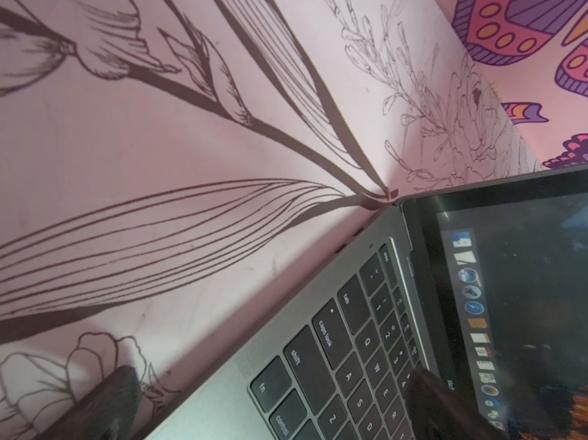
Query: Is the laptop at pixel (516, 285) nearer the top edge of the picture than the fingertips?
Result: Yes.
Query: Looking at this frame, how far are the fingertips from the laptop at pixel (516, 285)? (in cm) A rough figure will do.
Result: 14 centimeters.
